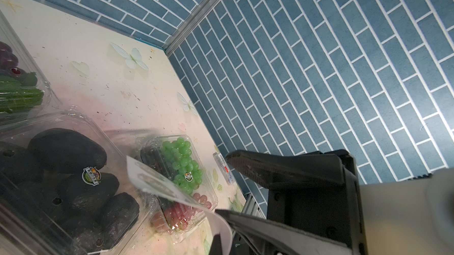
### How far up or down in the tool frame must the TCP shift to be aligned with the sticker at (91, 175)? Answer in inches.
2.0 in down

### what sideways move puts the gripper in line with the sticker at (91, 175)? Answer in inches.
6.6 in to the left

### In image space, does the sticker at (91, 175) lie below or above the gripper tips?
above

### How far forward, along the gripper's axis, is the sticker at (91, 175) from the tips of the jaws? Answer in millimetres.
115 mm

